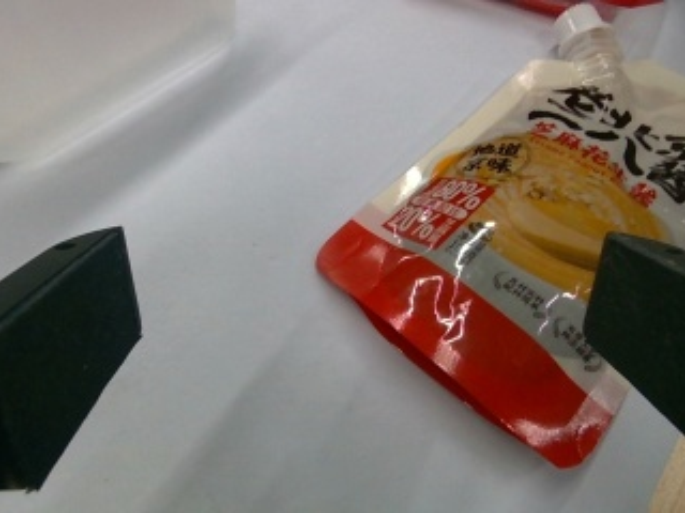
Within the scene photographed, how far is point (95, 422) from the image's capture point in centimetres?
13.0

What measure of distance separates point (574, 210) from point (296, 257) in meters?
0.087

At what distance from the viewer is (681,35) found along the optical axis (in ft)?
0.692

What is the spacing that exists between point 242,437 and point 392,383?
0.044m

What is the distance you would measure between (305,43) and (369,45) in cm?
3.0

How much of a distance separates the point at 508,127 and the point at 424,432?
10.8 centimetres

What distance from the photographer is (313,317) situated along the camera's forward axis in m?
0.145

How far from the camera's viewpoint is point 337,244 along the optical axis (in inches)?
5.79

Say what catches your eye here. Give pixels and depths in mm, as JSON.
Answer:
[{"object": "tub", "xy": [37, 65], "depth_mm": 158}, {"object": "pouch", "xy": [519, 246], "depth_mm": 131}]

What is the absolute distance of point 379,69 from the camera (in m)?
0.205

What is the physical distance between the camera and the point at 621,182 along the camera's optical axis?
0.479 ft

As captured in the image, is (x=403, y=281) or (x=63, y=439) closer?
(x=63, y=439)

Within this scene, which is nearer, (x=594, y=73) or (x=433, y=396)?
(x=433, y=396)

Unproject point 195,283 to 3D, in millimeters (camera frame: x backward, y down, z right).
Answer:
(-152, 9, -49)

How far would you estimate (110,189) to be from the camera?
17.4 cm

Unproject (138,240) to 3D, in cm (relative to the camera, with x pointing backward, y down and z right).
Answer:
(-16.2, -0.6, -7.2)

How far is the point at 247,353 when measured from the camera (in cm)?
13.9

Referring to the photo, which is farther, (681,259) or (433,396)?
(433,396)
